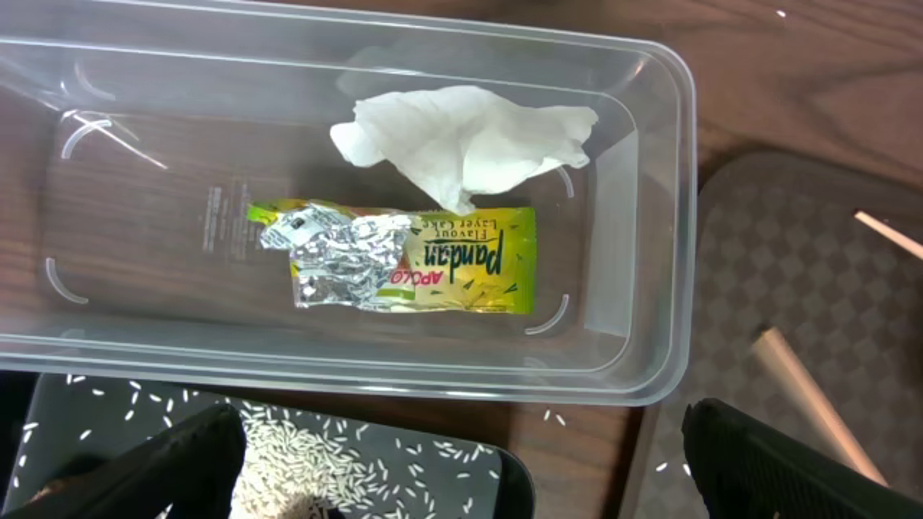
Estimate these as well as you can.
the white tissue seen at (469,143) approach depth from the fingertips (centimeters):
13.6
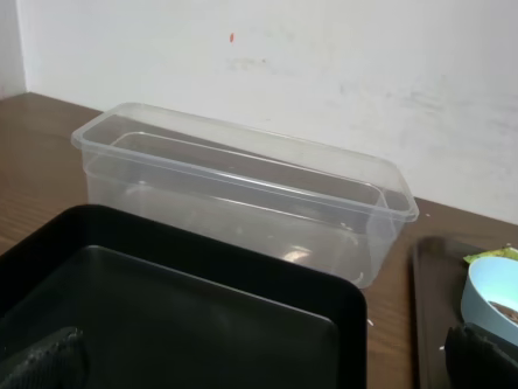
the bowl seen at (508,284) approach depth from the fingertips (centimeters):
25.1
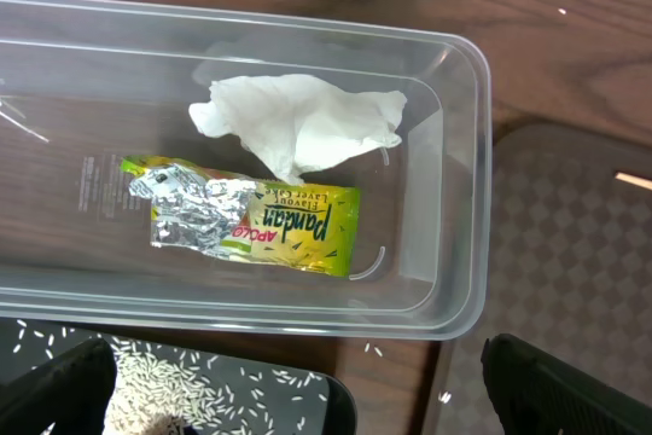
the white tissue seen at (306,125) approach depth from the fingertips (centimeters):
13.7
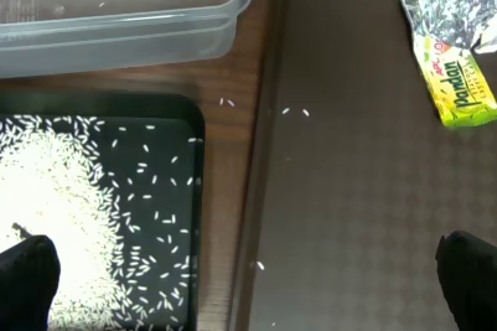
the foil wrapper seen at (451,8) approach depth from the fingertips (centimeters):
26.6
